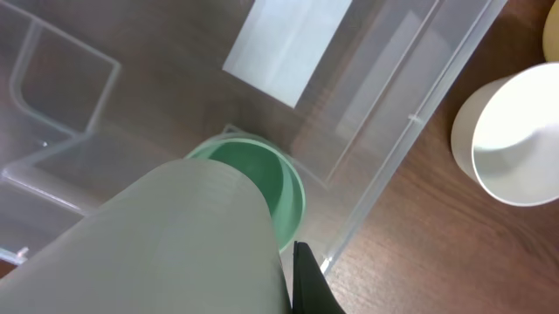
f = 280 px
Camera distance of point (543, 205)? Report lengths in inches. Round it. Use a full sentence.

Measured from the camera, point (543, 205) is 12 inches away.

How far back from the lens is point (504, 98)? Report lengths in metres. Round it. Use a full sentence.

The camera sees point (504, 98) at a depth of 0.27 metres.

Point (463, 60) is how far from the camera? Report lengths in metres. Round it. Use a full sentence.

From the lens, point (463, 60) is about 0.13 metres away.

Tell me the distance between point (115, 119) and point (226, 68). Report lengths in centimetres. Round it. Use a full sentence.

A straight line from point (115, 119) to point (226, 68) would be 11 centimetres long.

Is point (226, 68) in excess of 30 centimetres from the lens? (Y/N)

N.

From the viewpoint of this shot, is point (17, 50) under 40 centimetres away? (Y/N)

Y.

